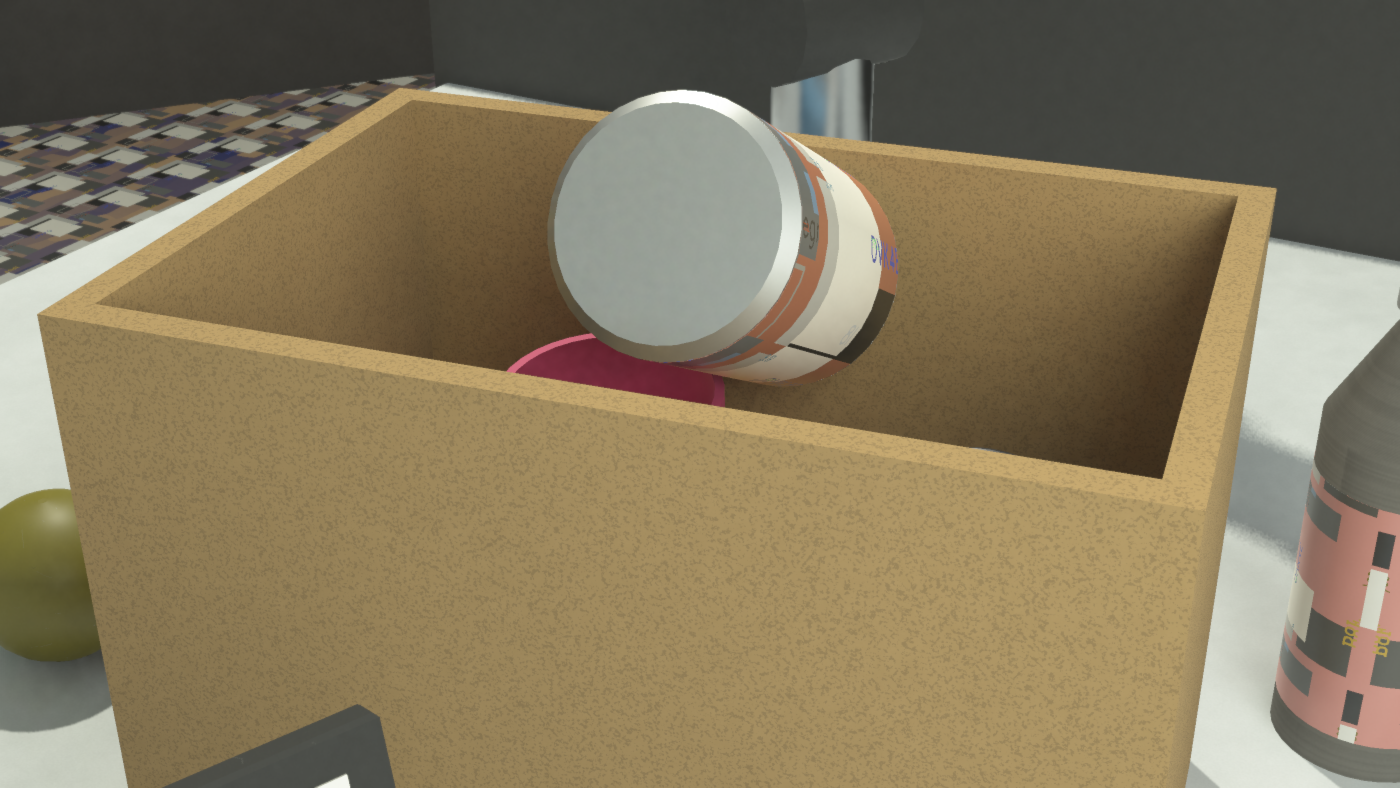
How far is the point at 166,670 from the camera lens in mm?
523

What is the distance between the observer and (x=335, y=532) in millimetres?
476

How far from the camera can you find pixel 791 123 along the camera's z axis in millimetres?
976

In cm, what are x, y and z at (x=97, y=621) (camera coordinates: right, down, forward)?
(-17.3, 6.5, 52.4)

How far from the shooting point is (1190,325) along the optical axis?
572 millimetres

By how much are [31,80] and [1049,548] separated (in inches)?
146.02

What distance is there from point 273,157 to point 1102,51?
9.009ft

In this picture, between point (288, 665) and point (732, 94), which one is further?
point (732, 94)

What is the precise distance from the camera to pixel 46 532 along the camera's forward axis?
0.68 m

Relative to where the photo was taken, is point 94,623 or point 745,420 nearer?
point 745,420

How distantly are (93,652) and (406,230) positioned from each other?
213 mm

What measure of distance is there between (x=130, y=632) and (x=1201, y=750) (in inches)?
14.87

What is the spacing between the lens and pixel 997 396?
23.87 inches

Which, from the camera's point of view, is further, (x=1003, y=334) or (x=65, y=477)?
(x=65, y=477)

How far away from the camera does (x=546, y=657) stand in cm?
47.0

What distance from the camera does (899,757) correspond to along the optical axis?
17.53 inches

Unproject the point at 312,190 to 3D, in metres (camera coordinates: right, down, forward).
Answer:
(-0.124, -0.065, 0.580)
